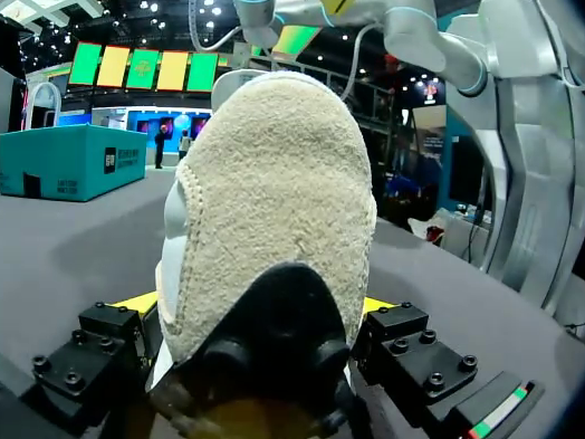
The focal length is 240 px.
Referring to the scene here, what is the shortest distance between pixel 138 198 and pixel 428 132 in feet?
11.941

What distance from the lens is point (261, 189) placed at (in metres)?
0.061

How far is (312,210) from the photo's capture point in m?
0.062

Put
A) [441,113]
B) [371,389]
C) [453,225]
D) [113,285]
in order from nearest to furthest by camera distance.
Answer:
[371,389] → [113,285] → [453,225] → [441,113]

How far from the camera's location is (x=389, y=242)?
1.153ft

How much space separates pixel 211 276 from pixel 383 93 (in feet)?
9.992

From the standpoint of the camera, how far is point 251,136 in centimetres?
6.1

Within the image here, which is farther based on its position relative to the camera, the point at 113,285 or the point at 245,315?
the point at 113,285

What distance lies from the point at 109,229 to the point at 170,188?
0.321 metres

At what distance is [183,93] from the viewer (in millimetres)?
4316

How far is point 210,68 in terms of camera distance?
4364mm

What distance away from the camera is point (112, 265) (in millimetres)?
159

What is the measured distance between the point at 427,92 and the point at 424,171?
1.447 m

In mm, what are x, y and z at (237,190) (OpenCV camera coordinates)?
(-14, -8, 60)

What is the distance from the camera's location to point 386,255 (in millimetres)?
299

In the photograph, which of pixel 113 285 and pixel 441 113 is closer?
pixel 113 285

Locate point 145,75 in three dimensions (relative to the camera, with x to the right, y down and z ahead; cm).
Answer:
(-321.5, -325.9, 382.4)

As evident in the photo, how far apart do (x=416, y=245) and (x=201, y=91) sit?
5.492 metres

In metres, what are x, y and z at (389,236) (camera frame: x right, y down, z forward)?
(0.171, 0.030, 0.394)

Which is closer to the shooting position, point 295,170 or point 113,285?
point 295,170

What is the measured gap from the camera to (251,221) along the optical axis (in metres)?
0.060

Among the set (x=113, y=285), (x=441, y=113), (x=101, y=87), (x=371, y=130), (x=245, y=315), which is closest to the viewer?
(x=245, y=315)

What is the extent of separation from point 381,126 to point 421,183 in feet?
3.387
